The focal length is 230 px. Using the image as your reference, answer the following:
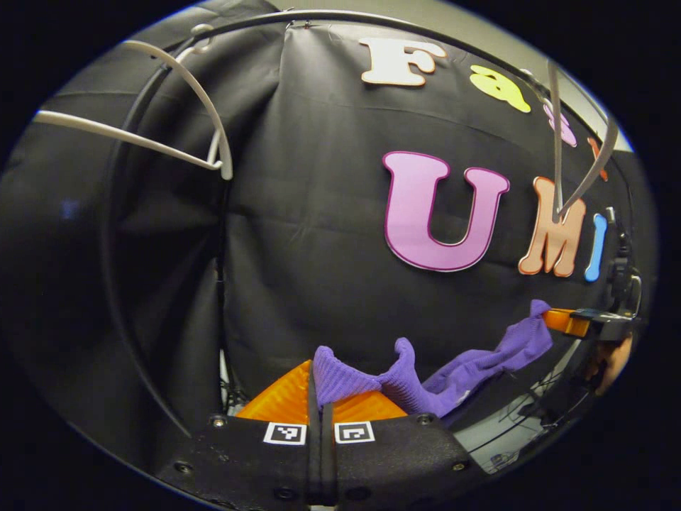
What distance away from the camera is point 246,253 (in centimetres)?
45.5

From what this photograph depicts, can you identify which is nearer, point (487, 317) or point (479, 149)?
point (479, 149)

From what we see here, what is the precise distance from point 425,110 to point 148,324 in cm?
77.5

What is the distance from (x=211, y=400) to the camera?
16.24 inches

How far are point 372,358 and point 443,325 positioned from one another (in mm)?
199

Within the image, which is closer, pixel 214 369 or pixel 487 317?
pixel 214 369

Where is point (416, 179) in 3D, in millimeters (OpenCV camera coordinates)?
(167, -185, 450)

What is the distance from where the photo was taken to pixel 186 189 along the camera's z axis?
292 mm

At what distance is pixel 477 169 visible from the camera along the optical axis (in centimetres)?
43.7

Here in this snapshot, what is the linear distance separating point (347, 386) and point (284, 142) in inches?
19.49

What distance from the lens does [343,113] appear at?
431mm

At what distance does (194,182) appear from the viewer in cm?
30.4

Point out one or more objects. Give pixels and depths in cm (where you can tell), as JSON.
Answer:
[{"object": "cloth wall", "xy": [305, 235], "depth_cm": 45.9}, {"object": "purple garment", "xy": [469, 372]}]

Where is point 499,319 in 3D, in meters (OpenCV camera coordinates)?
(0.449, 0.196, 0.498)

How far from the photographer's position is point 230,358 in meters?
0.498

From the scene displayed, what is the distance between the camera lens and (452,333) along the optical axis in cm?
51.2

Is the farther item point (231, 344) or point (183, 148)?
point (231, 344)

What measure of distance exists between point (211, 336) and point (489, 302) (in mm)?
701
